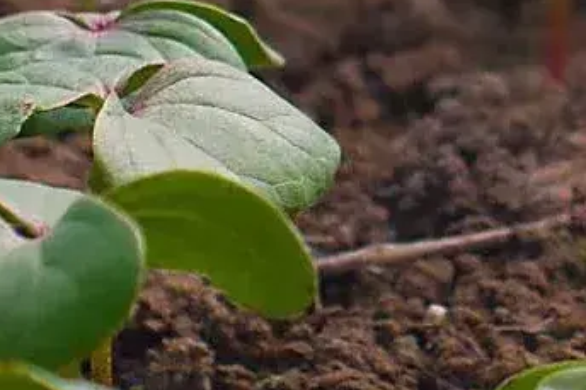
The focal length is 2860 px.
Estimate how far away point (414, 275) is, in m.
0.39
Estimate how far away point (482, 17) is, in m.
0.51
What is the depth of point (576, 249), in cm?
39.6
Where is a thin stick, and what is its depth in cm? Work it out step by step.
Position in the image: (436, 247)
Endpoints: (317, 264), (573, 220)
Size in pixels = sqrt((573 - 317)^2 + (264 - 220)^2) = 260 px
Actual size: about 3.6 cm
Distance = focal length * actual size / size in pixels = 2860 * 3.6 / 260 = 39.6 cm
